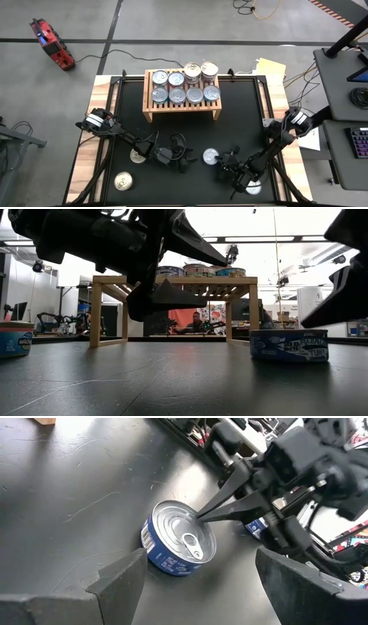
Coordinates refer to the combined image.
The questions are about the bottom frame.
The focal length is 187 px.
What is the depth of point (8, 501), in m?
0.153
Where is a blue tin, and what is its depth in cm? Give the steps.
Location: (179, 539)
Endpoints: (151, 514), (201, 564)
Size in pixels = √((201 - 151)² + (564 - 514)²) = 71 px
True size ≈ 7.1 cm
Distance from the camera = focal length · true size / size in pixels = 187 · 7.1 / 71 = 18.7 cm
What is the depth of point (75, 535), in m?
0.168
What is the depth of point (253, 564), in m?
0.313
